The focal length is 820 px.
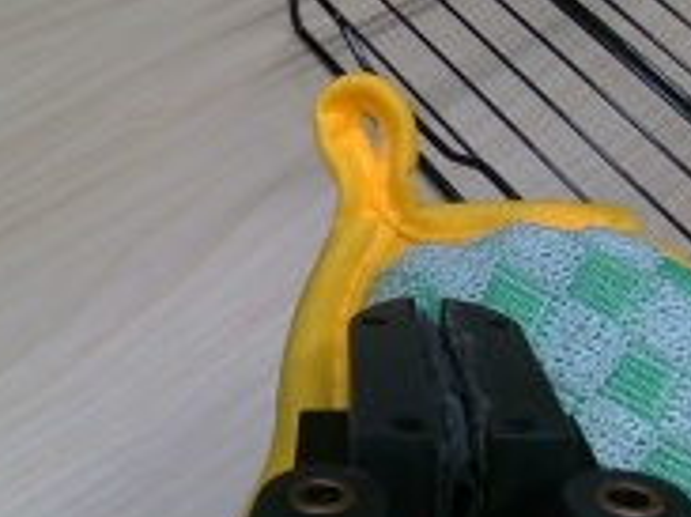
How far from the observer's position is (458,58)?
346mm

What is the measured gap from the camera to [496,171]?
1.029 ft

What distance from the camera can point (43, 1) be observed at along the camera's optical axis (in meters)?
0.367

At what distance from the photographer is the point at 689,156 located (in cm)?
31.7

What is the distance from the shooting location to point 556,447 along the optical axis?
8.0 centimetres

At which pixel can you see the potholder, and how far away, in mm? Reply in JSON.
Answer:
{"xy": [670, 405], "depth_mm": 127}

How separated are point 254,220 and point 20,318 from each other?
0.290 feet

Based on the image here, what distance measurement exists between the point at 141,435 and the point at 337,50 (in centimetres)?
17.9

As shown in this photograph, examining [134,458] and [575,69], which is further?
[575,69]

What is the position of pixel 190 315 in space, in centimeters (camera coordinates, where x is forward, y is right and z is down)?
(28.4, -5.3, 2.0)

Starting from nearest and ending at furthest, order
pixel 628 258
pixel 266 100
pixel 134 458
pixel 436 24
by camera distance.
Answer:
1. pixel 628 258
2. pixel 134 458
3. pixel 266 100
4. pixel 436 24

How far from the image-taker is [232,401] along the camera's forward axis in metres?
0.267

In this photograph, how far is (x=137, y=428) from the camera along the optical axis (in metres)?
0.262

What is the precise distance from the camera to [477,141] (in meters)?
0.322

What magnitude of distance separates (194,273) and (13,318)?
0.209 ft

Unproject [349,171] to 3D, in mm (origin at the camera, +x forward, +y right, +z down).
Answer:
(165, 1, -17)

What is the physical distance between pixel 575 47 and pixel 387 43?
0.079m

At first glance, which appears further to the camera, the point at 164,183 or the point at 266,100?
the point at 266,100
